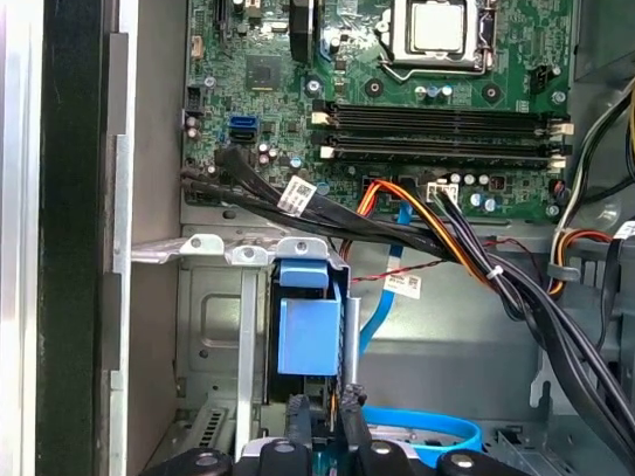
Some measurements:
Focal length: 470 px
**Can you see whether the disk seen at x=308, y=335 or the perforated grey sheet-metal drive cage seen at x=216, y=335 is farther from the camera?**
That would be the perforated grey sheet-metal drive cage.

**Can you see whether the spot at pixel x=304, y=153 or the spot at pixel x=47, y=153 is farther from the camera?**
That would be the spot at pixel x=304, y=153.

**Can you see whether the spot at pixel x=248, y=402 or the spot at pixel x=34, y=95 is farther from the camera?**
That would be the spot at pixel x=34, y=95.

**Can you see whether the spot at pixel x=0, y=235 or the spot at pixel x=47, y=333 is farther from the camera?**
That would be the spot at pixel x=0, y=235.

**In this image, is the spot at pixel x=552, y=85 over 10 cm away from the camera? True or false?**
true

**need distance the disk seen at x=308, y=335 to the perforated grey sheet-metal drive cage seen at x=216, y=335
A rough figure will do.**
The distance is about 17 cm.

